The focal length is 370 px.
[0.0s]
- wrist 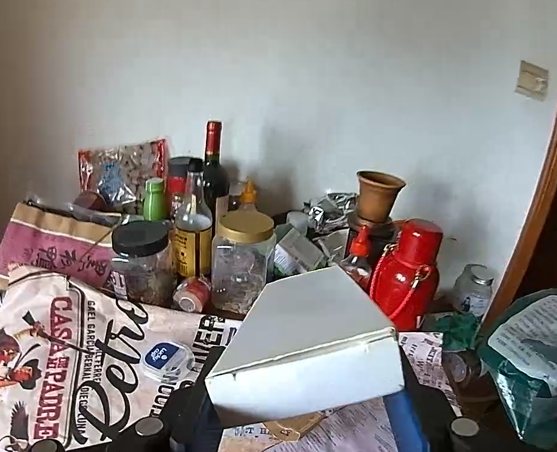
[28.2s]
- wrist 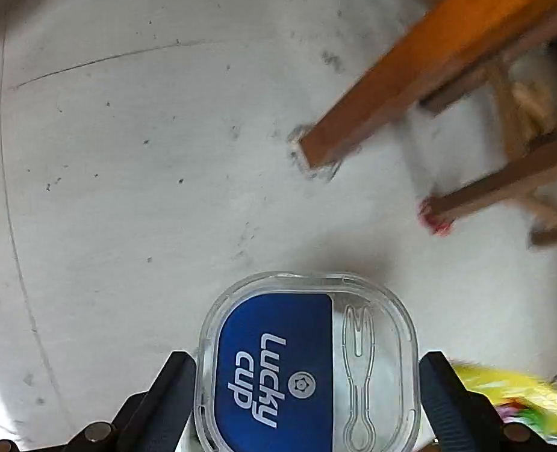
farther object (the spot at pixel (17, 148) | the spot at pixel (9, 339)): The spot at pixel (17, 148)
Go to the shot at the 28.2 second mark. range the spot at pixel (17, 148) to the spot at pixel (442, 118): 64.9 centimetres
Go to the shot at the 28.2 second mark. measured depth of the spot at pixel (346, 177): 48.4 centimetres
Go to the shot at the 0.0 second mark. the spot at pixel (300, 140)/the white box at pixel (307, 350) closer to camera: The white box at pixel (307, 350)
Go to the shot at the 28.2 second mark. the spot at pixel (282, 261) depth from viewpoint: 42.7 centimetres
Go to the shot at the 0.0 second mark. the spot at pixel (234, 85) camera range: 75.1 centimetres
